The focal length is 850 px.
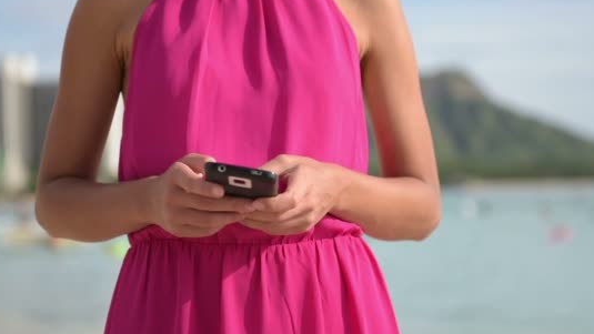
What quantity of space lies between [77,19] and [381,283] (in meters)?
0.57

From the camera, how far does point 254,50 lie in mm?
1130

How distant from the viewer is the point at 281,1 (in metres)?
1.18

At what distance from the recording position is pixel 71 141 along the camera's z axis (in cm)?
121

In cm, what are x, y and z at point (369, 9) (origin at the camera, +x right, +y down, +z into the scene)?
(10, -22, 121)

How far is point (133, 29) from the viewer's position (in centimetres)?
118

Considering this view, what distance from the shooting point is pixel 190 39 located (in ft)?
3.68

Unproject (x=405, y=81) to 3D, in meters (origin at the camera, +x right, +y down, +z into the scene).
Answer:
(0.16, -0.12, 1.23)

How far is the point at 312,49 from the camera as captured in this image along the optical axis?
44.7 inches

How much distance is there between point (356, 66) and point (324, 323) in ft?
1.15

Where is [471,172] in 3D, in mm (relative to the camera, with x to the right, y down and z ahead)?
(14831, 473, 72533)

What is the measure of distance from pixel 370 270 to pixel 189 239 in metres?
0.26

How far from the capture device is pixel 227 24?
1148mm

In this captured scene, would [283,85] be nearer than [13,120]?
Yes

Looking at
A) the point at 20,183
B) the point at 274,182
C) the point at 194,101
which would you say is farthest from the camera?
the point at 20,183

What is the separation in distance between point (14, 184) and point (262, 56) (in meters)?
64.4

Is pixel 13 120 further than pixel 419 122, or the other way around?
pixel 13 120

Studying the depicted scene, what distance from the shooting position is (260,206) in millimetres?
932

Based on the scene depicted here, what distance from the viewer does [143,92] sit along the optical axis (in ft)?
3.71

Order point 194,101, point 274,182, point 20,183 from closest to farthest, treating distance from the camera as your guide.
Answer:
point 274,182 → point 194,101 → point 20,183

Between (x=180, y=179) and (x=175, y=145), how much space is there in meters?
0.16

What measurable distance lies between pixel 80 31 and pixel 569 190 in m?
70.9
